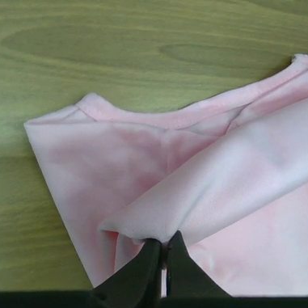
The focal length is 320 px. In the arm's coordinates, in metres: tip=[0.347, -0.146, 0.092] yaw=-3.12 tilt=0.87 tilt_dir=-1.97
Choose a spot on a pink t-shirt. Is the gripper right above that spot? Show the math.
Pink t-shirt: pixel (259, 178)
Spot straight below the gripper: (122, 214)
Gap right in the picture ≈ 0.060 m
Gap up in the picture ≈ 0.026 m
Picture right, in the arm's axes = (cos(yaw), sin(yaw)) = (cos(-3.12), sin(-3.12)) = (-1.000, -0.022)
Picture up, in the arm's axes = (-sin(yaw), cos(yaw)) = (0.022, -1.000)
Move = gap right · picture right + gap up · picture up = 0.060 · (-1.000, -0.022) + 0.026 · (0.022, -1.000) = (-0.059, -0.027) m
Goal = tip + move = (0.347, -0.146) + (-0.059, -0.027) = (0.288, -0.173) m
Distance to move = √((-0.059)² + (-0.027)²) = 0.065 m
Lined up (within 0.02 m)? 0.065 ≥ 0.02, so no
